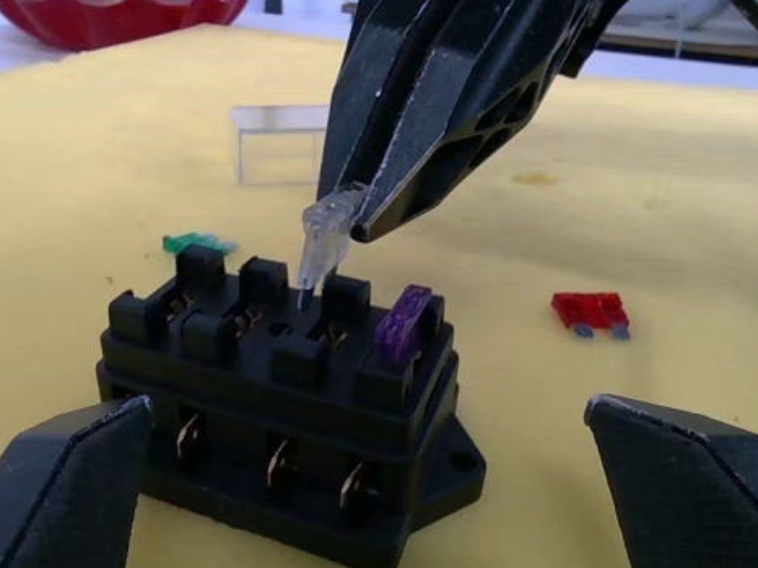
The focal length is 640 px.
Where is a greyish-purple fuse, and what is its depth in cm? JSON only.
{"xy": [405, 323], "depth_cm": 11.5}
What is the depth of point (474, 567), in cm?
12.2
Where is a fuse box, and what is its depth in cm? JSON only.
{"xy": [278, 415], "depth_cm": 12.0}
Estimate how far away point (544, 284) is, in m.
0.21
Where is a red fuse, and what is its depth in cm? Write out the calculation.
Position in the image: (592, 313)
Opposite edges: (558, 315), (627, 315)
Size in pixels = 627 - 558 = 69 px
True size ≈ 2.1 cm
Depth = focal length * true size / size in pixels = 640 * 2.1 / 69 = 19.5 cm
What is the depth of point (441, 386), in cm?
12.8
